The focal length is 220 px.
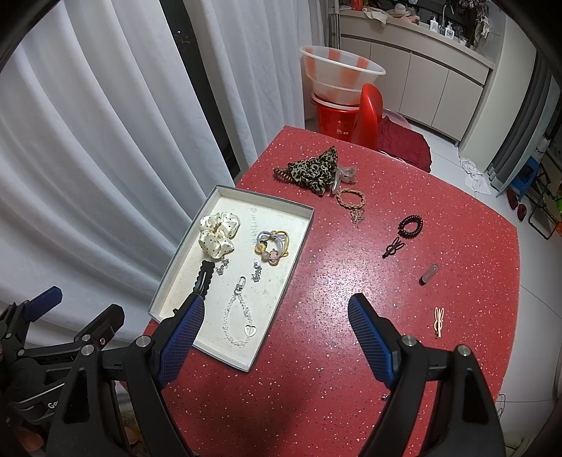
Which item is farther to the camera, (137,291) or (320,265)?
(137,291)

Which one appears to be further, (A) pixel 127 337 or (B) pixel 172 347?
(A) pixel 127 337

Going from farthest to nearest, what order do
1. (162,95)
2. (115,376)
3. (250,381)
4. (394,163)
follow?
1. (394,163)
2. (162,95)
3. (250,381)
4. (115,376)

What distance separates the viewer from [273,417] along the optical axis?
25.7 centimetres

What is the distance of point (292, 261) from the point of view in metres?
0.371

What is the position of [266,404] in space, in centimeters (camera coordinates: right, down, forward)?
(-1.3, 26.2, 26.9)

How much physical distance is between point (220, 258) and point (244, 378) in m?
0.217

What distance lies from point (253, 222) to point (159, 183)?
240 millimetres

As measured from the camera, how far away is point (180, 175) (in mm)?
504

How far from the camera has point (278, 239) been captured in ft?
1.256

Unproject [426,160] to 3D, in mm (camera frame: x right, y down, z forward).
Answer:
(694, -361, 762)

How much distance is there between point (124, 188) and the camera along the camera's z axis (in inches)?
15.39

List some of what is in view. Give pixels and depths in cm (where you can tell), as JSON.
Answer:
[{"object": "braided bracelet", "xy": [350, 197]}, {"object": "red speckled bench", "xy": [316, 316], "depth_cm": 32.7}, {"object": "black clip", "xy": [391, 248], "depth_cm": 35.6}, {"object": "pale hairpin", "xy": [439, 322], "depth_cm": 27.9}, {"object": "shallow white tray", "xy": [277, 207], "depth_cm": 41.6}, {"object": "leopard-print scrunchie", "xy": [313, 168], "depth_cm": 42.3}]

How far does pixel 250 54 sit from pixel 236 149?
36.0 cm

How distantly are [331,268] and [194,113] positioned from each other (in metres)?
0.470

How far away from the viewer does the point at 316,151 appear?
1.623 ft

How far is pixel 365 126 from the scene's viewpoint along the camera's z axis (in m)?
0.708

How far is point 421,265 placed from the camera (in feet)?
1.098
